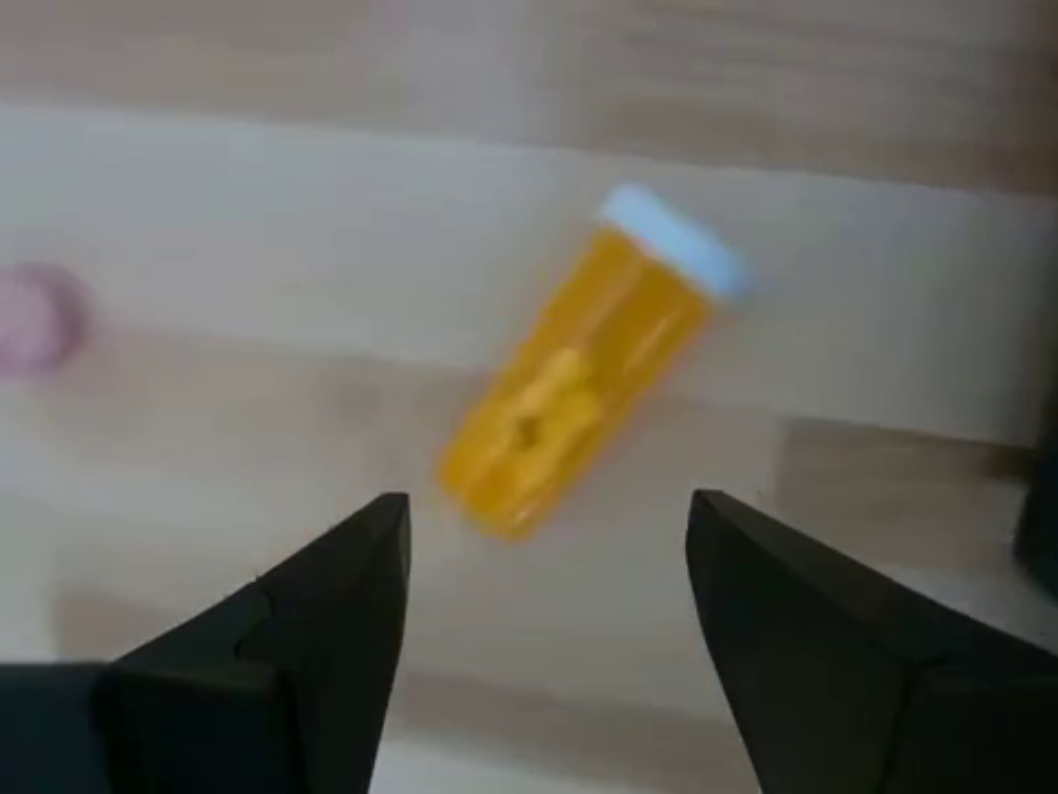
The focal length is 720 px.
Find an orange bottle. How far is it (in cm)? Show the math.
Position in the image: (585, 362)
Endpoints: (454, 498), (693, 221)
Size in pixels = √((693 - 454)² + (498 - 221)²) = 366 px
Actual size ≈ 7.1 cm
Depth = focal length × actual size / size in pixels = 720 × 7.1 / 366 = 14.0 cm
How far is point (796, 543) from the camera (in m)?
0.09
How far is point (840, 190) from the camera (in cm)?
13.1
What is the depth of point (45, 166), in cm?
15.0
